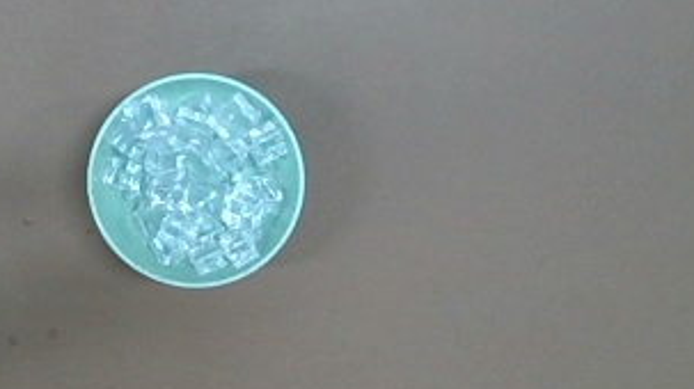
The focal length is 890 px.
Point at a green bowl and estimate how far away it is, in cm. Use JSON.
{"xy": [179, 90], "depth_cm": 54.7}
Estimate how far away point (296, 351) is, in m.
0.61
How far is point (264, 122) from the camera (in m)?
0.55
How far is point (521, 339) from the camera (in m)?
0.61
